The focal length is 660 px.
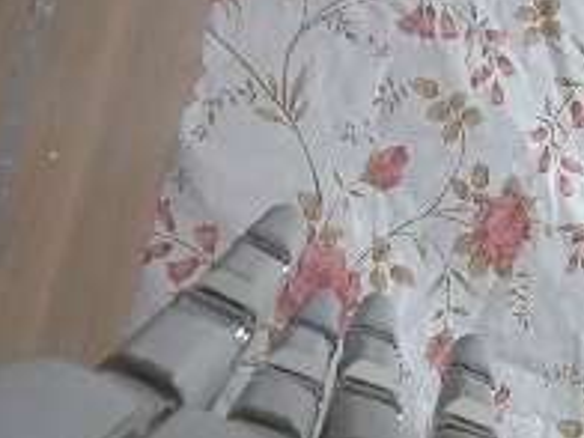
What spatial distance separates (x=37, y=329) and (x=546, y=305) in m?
0.412

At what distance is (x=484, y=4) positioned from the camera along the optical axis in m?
0.608

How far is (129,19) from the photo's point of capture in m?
0.432

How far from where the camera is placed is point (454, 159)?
594 millimetres

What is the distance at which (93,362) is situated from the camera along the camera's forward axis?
1.663ft

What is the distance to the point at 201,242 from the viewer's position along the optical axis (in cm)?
58.5

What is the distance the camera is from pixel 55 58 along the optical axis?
0.355 meters

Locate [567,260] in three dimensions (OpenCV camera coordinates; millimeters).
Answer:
(258, 35, 579)

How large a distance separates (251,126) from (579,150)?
0.300m

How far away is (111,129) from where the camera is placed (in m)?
0.446

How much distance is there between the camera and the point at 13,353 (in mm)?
380

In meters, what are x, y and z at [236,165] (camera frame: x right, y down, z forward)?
(-0.040, -0.039, 0.593)

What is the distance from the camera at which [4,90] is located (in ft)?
1.041

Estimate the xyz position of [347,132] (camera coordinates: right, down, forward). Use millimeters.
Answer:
(54, -68, 599)
